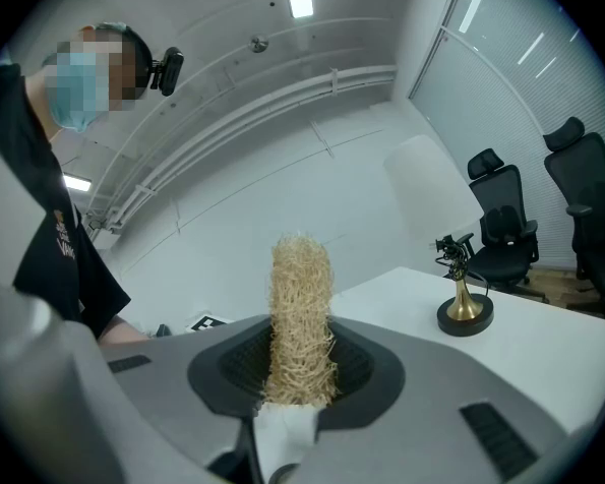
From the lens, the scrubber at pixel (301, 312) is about 0.1 m away.
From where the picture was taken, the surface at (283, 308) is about 0.1 m away.
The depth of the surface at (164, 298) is 2.0 m.
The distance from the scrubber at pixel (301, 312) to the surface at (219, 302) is 2.3 m.
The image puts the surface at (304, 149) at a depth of 1.9 m.
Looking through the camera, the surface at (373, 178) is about 1.7 m away.
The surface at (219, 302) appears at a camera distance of 1.9 m.
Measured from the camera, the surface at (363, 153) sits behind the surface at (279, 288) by 1.7 m.
